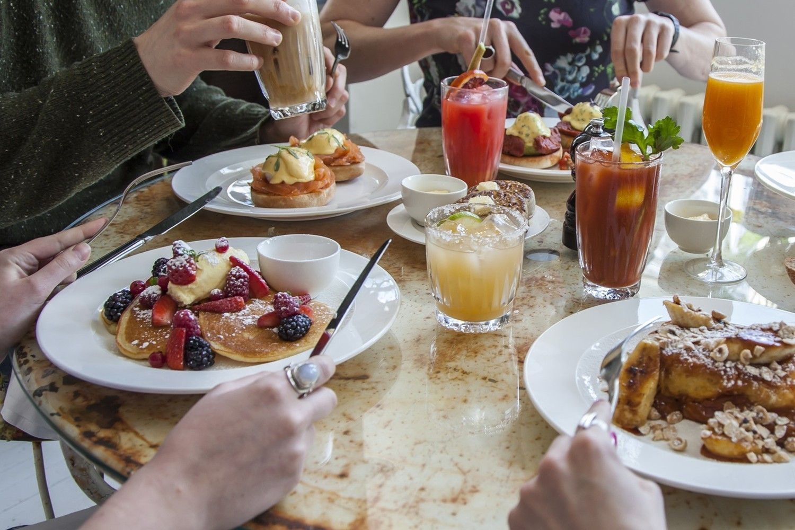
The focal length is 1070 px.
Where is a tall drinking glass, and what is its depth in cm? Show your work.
Pixel: (730, 134)
Edge pixels: (713, 282), (742, 39)
Span in the image = √((742 − 713)² + (282 − 39)²) = 245 px
Physical span ≈ 21.7 cm
Distance from the camera = focal length × physical span / span in the image = 1070 × 21.7 / 245 = 94.8 cm
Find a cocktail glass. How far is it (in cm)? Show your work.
Pixel: (615, 220)
Edge pixels: (611, 153), (613, 298)
Span in the image = √((613 − 611)² + (298 − 153)²) = 145 px
Physical span ≈ 11.8 cm
Distance from the camera = focal length × physical span / span in the image = 1070 × 11.8 / 145 = 87.1 cm
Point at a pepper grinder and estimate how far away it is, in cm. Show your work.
Pixel: (571, 208)
Edge pixels: (564, 245), (594, 117)
Span in the image = √((594 − 564)² + (245 − 117)²) = 131 px
Physical span ≈ 11.9 cm
Distance from the camera = focal length × physical span / span in the image = 1070 × 11.9 / 131 = 97.2 cm
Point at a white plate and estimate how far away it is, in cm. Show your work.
Pixel: (118, 371)
Edge pixels: (39, 339), (398, 304)
Span in the image = √((398 − 39)² + (339 − 304)²) = 361 px
Physical span ≈ 27.3 cm
Distance from the camera = focal length × physical span / span in the image = 1070 × 27.3 / 361 = 80.9 cm
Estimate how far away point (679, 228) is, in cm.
96.1
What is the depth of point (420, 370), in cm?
79.4
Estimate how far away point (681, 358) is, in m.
0.722
